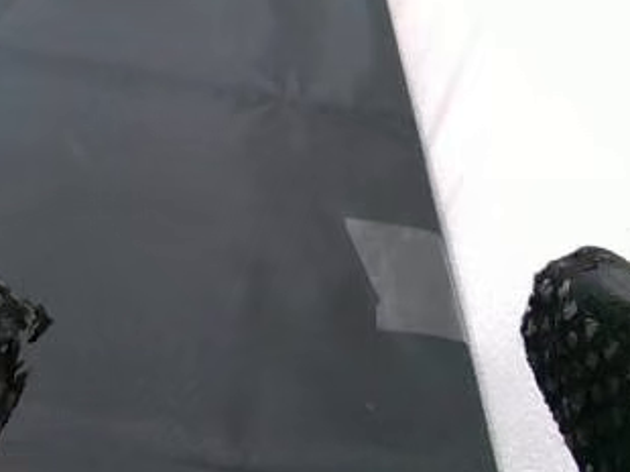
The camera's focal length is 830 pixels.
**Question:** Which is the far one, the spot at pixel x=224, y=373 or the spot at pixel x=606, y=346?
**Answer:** I'd go with the spot at pixel x=224, y=373.

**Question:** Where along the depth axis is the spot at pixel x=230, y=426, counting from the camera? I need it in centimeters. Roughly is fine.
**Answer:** Roughly 25 centimetres.

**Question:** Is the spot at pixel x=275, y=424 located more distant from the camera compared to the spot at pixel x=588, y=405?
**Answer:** yes

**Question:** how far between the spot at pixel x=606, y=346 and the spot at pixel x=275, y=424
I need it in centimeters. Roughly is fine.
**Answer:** Just about 18 centimetres.

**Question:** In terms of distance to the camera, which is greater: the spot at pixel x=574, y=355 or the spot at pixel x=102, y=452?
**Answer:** The farther one is the spot at pixel x=102, y=452.

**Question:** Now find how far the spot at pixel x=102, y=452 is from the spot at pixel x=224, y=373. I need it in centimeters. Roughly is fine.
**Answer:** That's roughly 5 centimetres.

